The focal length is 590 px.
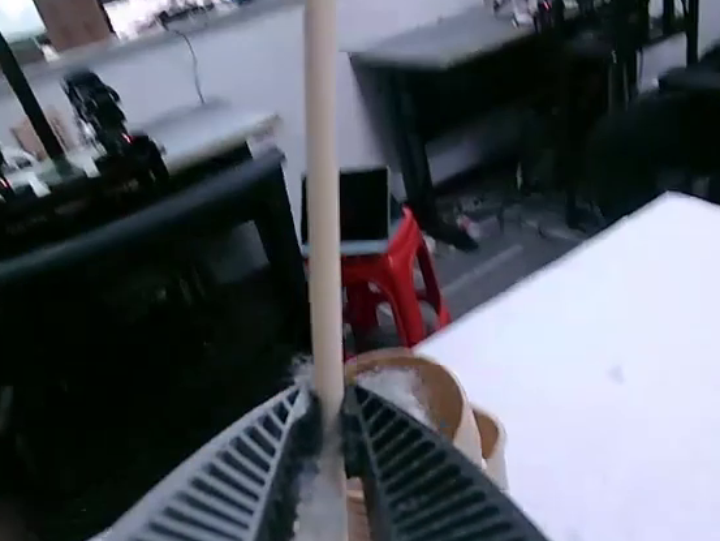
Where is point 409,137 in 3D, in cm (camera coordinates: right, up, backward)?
(18.4, 49.3, -219.5)

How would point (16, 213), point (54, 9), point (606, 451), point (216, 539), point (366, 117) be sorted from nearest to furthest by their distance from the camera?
1. point (216, 539)
2. point (606, 451)
3. point (16, 213)
4. point (54, 9)
5. point (366, 117)

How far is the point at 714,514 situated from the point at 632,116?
4.603ft

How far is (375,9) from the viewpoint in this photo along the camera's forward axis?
2.23 m

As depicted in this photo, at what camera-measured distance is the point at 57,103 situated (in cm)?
179.9

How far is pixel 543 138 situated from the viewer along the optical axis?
2276 millimetres

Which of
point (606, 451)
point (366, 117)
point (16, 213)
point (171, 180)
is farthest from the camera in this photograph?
point (366, 117)

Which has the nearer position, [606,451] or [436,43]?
[606,451]

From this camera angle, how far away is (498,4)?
2216mm

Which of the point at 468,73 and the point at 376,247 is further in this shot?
the point at 468,73

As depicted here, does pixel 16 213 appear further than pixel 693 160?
No

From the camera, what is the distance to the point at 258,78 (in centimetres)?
207.9

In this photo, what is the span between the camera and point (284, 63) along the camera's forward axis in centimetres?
210.6

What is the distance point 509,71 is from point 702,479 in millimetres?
2131

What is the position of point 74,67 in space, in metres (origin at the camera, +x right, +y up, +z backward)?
(-0.865, 0.616, -1.796)

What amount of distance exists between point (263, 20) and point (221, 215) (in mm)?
1659

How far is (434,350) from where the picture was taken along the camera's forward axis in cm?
54.8

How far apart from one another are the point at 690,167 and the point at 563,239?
607 mm

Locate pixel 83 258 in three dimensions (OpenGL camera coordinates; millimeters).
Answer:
(-247, 10, -527)

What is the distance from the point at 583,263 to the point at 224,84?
1.70 m

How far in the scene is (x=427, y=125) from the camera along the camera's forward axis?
222.8 centimetres

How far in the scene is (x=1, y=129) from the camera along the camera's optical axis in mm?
1724

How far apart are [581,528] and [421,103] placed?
1983 millimetres
